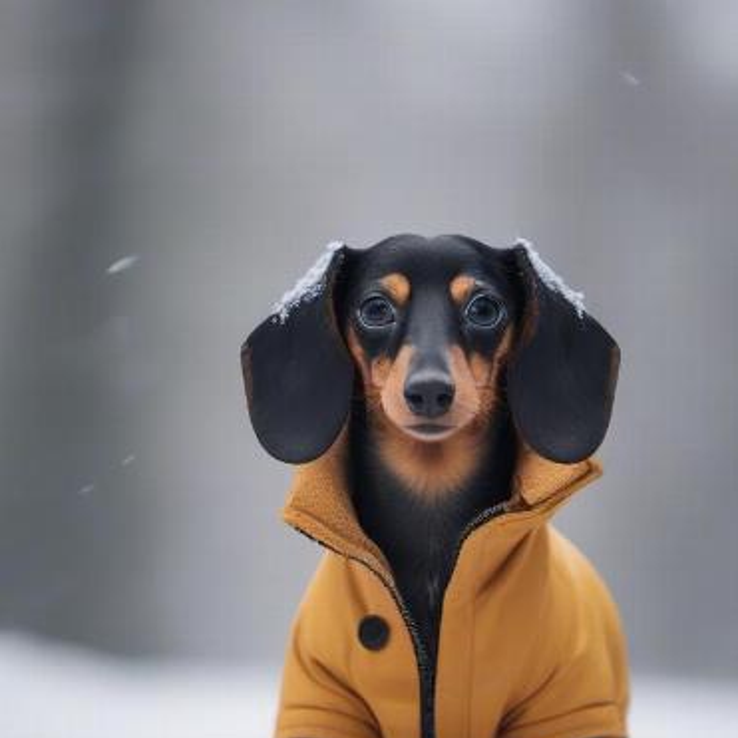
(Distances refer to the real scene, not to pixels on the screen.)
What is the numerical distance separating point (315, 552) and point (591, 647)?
2.03 m

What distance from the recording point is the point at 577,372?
155cm

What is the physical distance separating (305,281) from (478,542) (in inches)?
13.5

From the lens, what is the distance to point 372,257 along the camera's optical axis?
1608 millimetres

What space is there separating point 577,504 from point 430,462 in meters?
2.07

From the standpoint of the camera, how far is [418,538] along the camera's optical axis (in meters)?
1.59

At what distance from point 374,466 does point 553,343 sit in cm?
23

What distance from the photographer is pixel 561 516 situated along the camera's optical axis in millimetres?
3611

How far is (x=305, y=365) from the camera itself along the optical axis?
1.55m

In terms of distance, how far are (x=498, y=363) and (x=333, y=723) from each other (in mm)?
411

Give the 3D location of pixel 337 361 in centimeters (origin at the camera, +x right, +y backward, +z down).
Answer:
(-3, -155, -1)

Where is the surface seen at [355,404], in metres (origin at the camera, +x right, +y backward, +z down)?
(-0.02, -1.63, 0.04)

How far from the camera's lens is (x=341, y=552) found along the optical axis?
1.50m

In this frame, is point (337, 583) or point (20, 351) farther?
point (20, 351)

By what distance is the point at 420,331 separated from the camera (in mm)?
1503

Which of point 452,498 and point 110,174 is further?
point 110,174

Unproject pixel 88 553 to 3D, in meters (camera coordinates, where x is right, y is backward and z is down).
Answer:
(-0.67, -3.57, 0.44)

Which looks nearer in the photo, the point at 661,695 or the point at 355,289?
the point at 355,289

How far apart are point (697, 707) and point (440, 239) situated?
182cm

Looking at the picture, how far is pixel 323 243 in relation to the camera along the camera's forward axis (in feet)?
12.1

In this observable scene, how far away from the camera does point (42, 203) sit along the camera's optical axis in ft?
11.9
